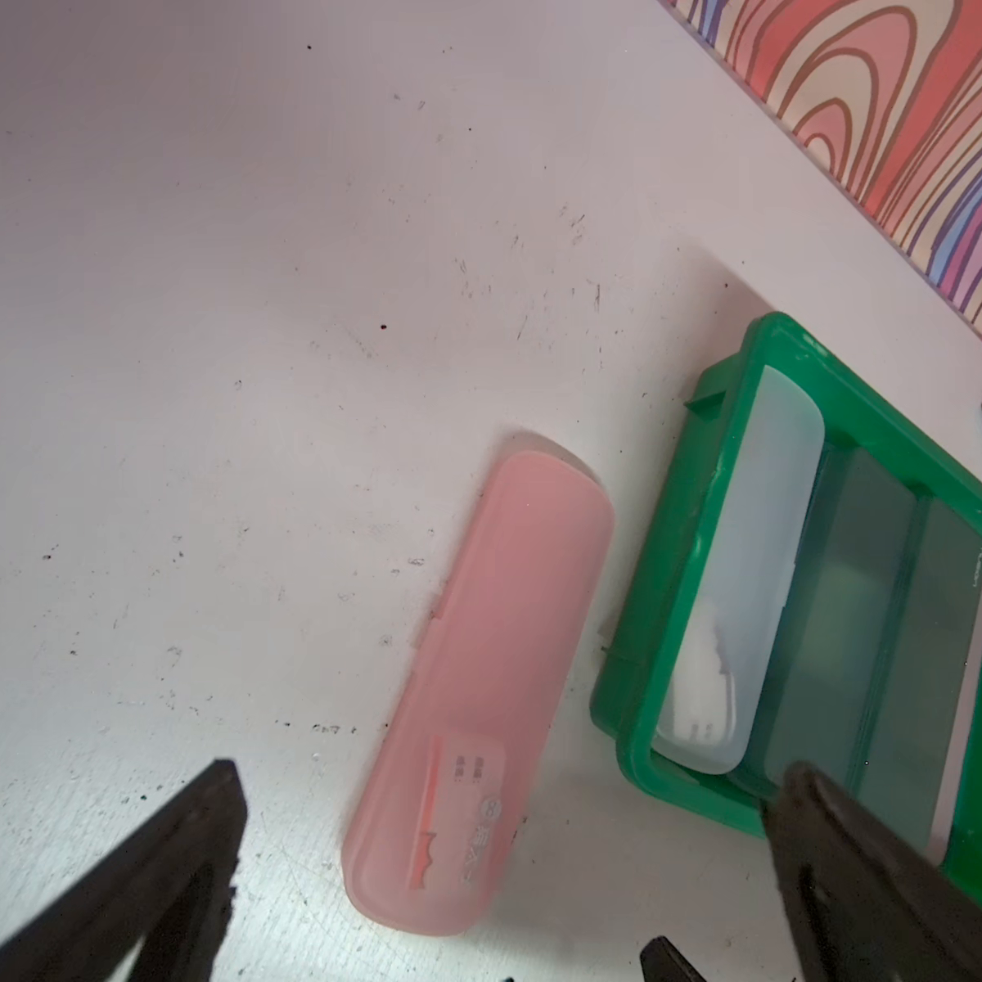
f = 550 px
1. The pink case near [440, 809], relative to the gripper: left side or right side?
Left.
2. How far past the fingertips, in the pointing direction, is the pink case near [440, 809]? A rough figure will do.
4 inches.
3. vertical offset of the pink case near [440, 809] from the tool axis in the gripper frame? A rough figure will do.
7 inches down.
